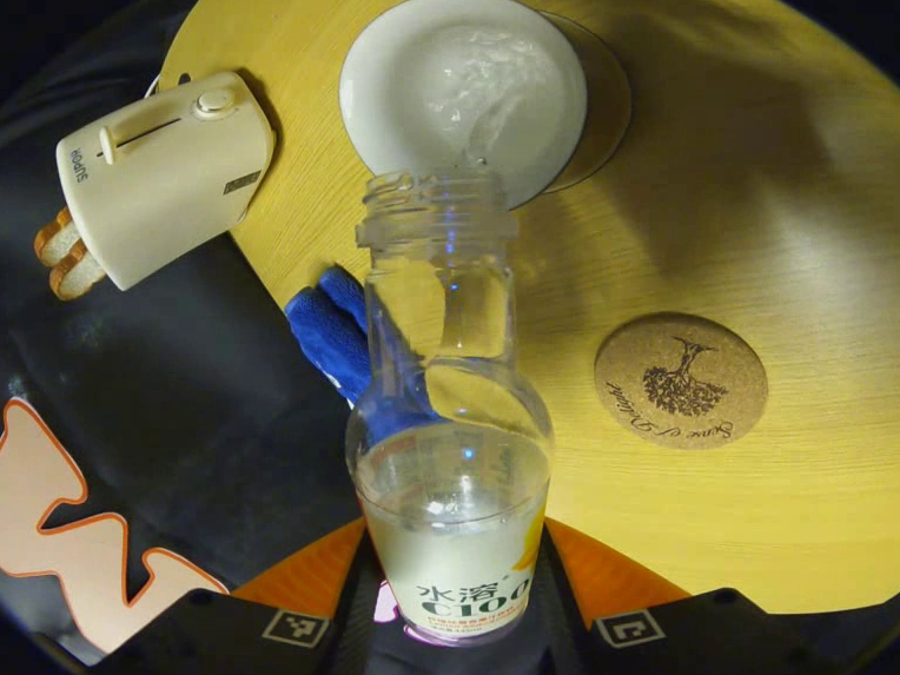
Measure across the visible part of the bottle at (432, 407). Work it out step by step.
Physical size ≈ 5.1 cm
Edge pixels: (355, 407), (544, 407)
Apparent size = 544 − 355 = 189 px
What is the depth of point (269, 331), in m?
0.41
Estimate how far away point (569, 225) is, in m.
0.15
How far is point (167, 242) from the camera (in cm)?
23.3
